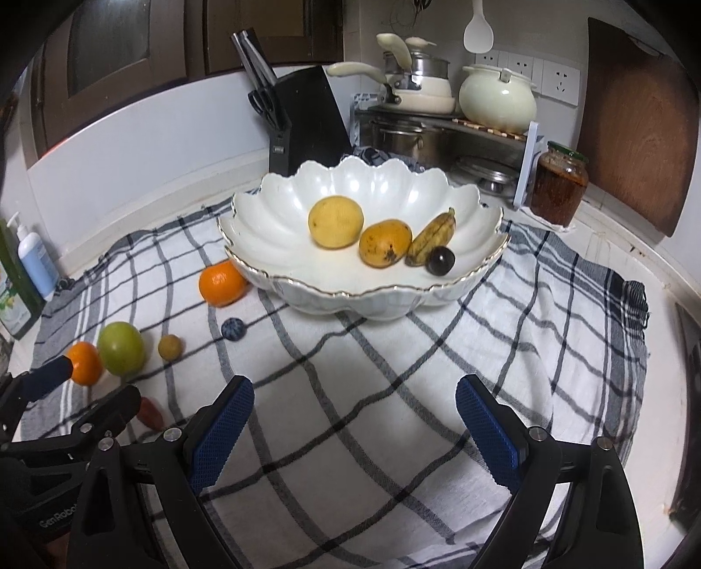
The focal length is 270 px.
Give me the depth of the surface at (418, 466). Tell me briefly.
Depth: 0.141 m.
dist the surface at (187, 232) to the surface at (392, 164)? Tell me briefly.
0.325 m
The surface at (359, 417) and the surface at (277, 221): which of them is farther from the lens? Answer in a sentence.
The surface at (277, 221) is further.
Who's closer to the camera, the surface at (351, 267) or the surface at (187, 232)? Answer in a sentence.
The surface at (351, 267) is in front.
